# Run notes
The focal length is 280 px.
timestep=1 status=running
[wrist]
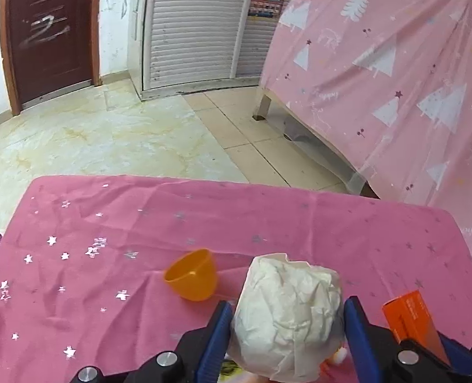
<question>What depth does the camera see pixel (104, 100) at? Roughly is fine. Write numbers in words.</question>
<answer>one hundred ninety-eight centimetres</answer>
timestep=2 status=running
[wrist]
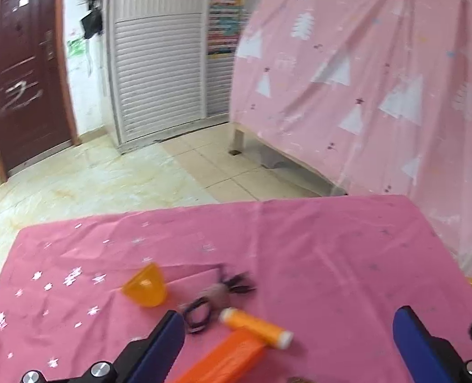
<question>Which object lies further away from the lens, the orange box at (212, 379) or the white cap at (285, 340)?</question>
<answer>the white cap</answer>
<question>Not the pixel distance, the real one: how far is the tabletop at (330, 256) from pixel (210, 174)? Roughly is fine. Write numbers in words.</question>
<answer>one hundred fifty-five centimetres</answer>
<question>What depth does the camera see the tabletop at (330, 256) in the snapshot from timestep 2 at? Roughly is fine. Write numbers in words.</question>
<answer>twenty-seven centimetres</answer>
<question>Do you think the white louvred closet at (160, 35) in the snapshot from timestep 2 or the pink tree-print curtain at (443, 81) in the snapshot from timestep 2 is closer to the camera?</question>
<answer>the pink tree-print curtain</answer>
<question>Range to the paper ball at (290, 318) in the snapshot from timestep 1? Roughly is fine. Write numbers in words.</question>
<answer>nine centimetres</answer>
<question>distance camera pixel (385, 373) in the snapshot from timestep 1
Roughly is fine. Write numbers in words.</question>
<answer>six centimetres</answer>
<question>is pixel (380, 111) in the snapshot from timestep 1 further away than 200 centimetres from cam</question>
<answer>no</answer>
